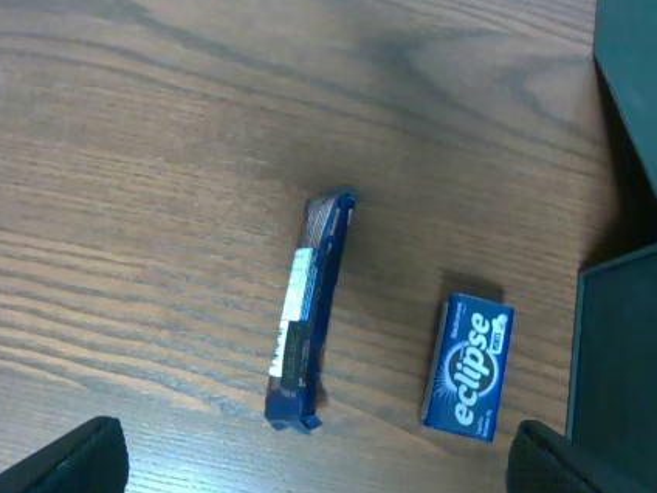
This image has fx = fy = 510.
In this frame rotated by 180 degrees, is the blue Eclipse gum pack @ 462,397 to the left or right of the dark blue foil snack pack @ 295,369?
left
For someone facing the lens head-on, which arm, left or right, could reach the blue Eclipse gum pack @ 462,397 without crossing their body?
left
